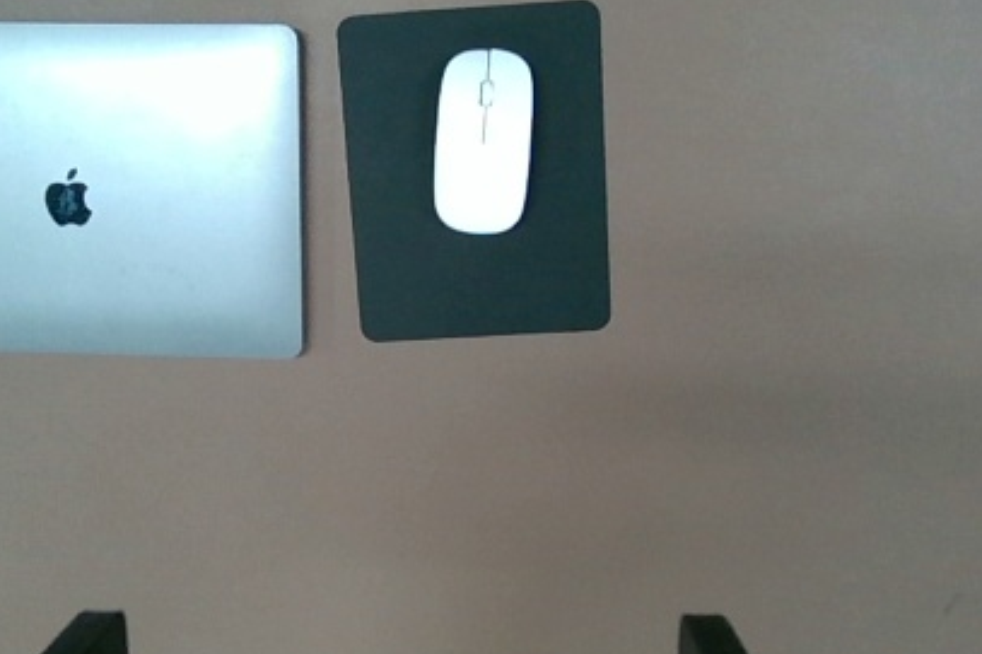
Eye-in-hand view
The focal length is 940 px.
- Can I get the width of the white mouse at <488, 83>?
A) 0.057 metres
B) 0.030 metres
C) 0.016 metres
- A
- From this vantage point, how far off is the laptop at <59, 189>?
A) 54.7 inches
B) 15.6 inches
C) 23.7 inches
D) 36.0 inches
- C
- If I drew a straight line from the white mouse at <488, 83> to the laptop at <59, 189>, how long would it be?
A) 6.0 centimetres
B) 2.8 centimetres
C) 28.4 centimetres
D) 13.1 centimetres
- C
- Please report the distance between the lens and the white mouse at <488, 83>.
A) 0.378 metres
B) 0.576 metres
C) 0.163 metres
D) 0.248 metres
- B
